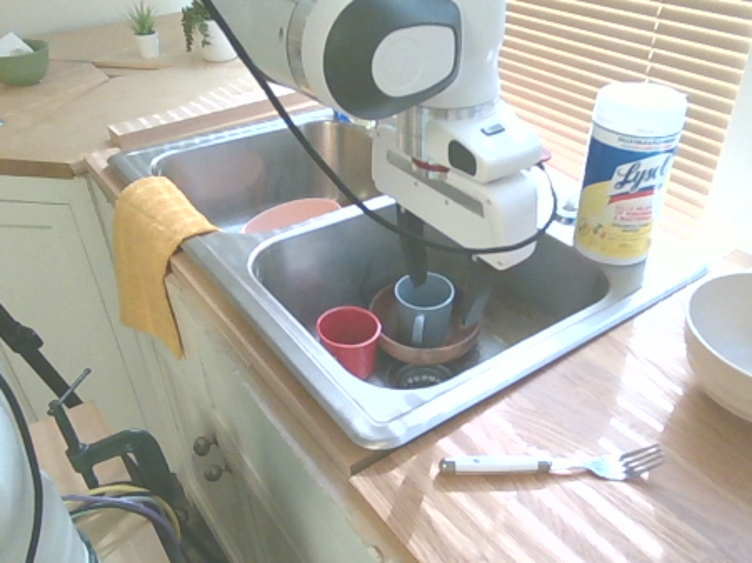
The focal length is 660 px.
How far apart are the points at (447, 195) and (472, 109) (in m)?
0.084
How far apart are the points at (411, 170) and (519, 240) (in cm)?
13.5
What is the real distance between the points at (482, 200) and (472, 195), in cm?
1.2
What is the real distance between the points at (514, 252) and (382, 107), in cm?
16.5
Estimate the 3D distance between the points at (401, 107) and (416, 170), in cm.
15.1
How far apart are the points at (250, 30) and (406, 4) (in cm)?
12.9
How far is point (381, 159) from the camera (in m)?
0.640
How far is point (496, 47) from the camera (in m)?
0.497
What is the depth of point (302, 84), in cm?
46.5
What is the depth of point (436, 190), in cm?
58.2
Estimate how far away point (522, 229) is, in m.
0.529
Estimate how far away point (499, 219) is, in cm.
51.6
